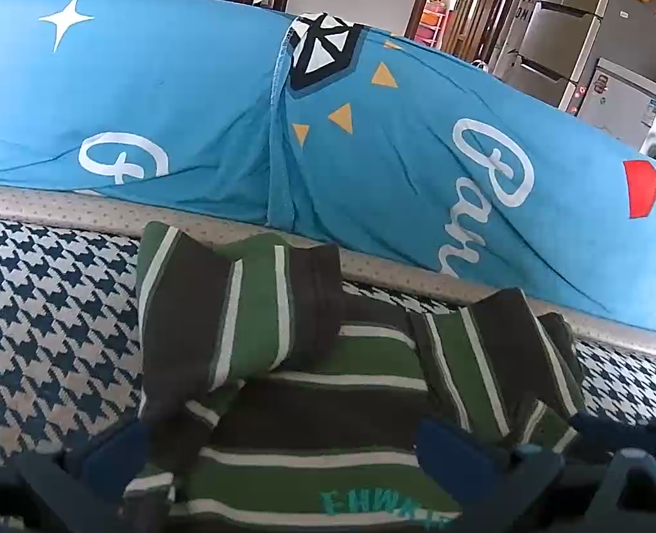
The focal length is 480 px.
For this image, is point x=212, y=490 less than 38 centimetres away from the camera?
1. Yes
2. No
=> 1.
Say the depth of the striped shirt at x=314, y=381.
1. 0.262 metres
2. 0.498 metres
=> 1.
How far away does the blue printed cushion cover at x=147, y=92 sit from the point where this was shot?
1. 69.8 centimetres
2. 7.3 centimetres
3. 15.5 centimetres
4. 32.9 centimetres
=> 4.
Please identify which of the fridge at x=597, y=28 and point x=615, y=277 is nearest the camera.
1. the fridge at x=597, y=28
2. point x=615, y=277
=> 2.
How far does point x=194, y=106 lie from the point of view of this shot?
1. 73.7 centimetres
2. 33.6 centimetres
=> 2.
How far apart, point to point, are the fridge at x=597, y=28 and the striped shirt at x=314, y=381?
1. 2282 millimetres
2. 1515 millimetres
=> 1.
